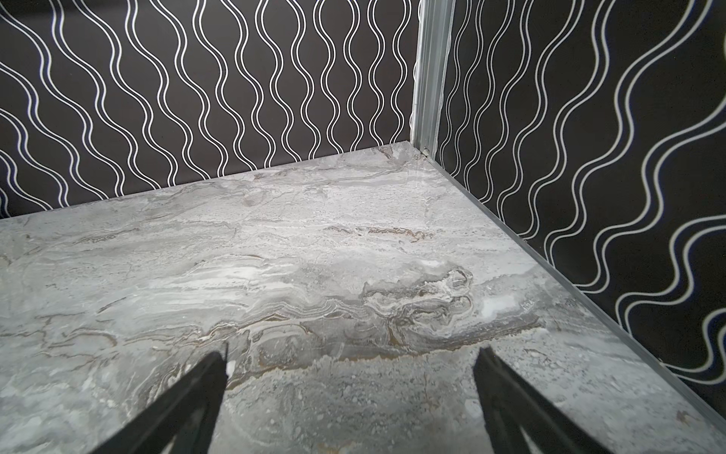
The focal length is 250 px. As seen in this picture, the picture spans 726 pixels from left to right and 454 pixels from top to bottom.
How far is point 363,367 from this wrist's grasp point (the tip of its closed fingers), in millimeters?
105

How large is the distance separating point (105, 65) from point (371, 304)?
0.455m

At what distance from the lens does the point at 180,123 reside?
0.400 metres

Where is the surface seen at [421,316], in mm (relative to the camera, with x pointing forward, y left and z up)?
(212, -60, -75)

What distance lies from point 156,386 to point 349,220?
0.221m

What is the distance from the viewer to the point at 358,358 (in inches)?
7.51

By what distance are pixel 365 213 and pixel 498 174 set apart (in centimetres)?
19.8

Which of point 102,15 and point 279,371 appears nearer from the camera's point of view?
point 279,371

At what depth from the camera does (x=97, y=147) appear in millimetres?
389

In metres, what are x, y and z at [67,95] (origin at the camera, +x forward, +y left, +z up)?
(0.349, 0.389, 0.162)

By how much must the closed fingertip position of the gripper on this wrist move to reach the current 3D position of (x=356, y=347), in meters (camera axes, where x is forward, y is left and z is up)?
(0.103, -0.006, -0.041)

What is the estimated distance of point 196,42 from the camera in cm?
35.4

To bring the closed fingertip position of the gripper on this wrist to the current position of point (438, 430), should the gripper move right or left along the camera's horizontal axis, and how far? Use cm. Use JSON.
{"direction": "right", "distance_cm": 5.5}

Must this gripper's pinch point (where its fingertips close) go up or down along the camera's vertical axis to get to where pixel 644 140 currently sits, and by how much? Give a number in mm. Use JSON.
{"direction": "up", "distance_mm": 108}

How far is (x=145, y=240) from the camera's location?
31.1cm

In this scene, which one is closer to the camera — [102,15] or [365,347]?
[365,347]

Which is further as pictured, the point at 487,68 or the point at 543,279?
the point at 487,68

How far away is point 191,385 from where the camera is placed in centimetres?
7.6

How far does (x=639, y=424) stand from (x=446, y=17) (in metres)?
0.466

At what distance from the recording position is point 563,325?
19.8 centimetres

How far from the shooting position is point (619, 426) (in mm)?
151

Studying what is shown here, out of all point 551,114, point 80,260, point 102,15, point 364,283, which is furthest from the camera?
point 102,15

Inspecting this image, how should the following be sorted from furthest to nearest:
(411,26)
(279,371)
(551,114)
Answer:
(411,26) > (551,114) > (279,371)

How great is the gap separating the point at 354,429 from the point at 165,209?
35.6 cm

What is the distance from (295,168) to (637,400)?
422mm

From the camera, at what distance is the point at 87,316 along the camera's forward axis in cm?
23.5

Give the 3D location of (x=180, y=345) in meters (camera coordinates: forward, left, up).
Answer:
(0.208, 0.139, -0.096)
